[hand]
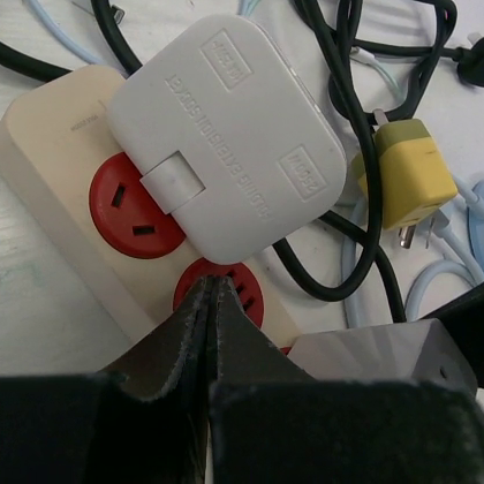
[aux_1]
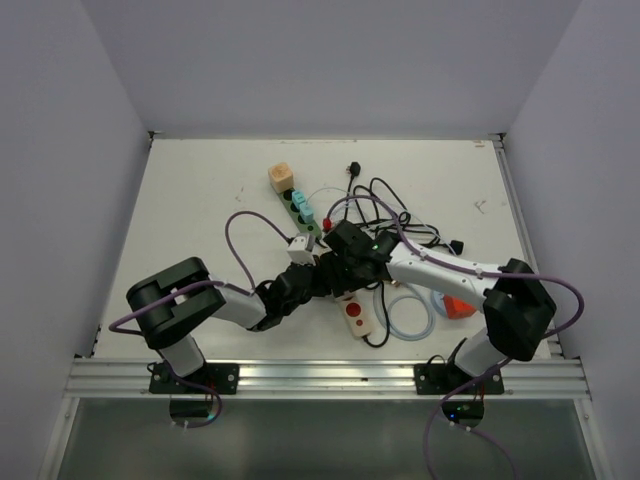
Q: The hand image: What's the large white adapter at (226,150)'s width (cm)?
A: Maybe 5.6 centimetres.
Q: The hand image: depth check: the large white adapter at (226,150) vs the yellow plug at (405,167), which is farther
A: The yellow plug sits farther back.
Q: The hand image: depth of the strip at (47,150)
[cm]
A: It's about 13.5 centimetres away.
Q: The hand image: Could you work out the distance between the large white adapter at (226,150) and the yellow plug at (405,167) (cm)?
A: About 11.8 centimetres, straight-line.
